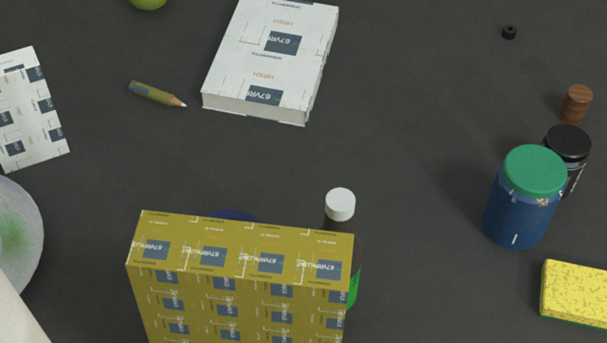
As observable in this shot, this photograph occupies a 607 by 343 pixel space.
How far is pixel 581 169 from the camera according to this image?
3.376ft

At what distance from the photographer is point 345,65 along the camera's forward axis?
1229mm

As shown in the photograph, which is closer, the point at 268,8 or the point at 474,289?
the point at 474,289

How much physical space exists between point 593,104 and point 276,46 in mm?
492

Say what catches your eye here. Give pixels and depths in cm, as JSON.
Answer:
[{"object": "book", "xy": [271, 60], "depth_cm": 118.3}, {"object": "cylinder", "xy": [575, 104], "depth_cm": 112.6}]

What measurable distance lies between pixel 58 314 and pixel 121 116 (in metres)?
0.327

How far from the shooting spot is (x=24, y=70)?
0.970 meters

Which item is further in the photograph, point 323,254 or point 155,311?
point 155,311

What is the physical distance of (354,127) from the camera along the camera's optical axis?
1.151m

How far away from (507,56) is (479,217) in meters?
0.325

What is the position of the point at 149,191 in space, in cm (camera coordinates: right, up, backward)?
(-21.2, -2.7, -107.3)

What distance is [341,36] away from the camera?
1.269 metres

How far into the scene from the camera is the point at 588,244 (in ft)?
3.393

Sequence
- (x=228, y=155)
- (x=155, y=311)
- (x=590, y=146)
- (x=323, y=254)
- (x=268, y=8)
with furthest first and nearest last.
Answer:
(x=268, y=8) → (x=228, y=155) → (x=590, y=146) → (x=155, y=311) → (x=323, y=254)

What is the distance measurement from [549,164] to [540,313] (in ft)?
0.605

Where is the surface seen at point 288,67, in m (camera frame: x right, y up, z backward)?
(-0.022, 0.157, -1.175)

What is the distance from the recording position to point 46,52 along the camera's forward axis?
4.047ft

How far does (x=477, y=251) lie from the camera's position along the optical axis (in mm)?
1024
